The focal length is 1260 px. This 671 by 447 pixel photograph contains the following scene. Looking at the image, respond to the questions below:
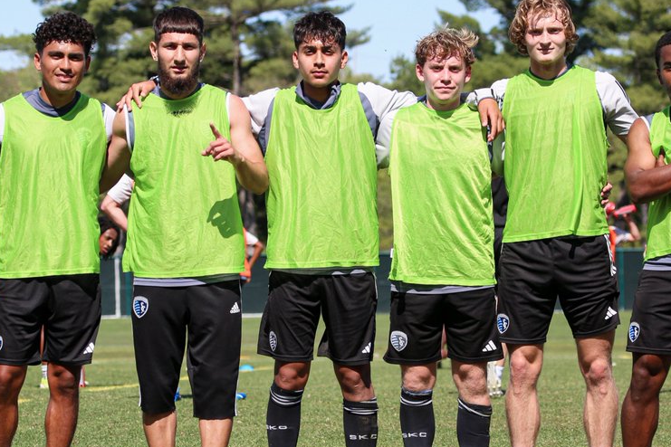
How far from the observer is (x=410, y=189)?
576 centimetres

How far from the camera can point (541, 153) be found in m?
5.73

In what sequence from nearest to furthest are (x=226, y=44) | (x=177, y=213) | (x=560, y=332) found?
1. (x=177, y=213)
2. (x=560, y=332)
3. (x=226, y=44)

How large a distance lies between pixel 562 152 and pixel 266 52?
36.6 m

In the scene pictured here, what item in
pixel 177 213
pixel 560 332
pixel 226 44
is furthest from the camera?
pixel 226 44

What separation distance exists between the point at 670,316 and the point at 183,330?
2.24m

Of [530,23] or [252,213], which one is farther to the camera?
[252,213]

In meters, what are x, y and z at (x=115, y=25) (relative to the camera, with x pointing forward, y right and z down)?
(40.73, -7.12, -6.40)

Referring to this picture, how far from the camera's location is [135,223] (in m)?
5.82

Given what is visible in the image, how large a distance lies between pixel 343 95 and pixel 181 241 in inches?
39.7

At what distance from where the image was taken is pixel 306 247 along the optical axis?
5701 millimetres

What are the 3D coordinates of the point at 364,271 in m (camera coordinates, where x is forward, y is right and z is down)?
(5.79, 0.13, 0.22)

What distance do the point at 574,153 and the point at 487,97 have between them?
476mm

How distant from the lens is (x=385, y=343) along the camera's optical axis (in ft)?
62.9

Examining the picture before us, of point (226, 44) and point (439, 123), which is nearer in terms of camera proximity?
point (439, 123)

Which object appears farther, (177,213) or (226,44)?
(226,44)

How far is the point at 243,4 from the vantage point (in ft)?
133

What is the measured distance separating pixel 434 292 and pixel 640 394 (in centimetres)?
106

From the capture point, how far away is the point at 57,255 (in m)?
5.63

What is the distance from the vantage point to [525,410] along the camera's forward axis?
229 inches

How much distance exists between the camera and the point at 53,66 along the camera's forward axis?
18.8 ft

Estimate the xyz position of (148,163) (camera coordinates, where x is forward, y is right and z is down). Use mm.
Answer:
(5775, -857, -277)

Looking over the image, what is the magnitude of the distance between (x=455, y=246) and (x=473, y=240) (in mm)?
88
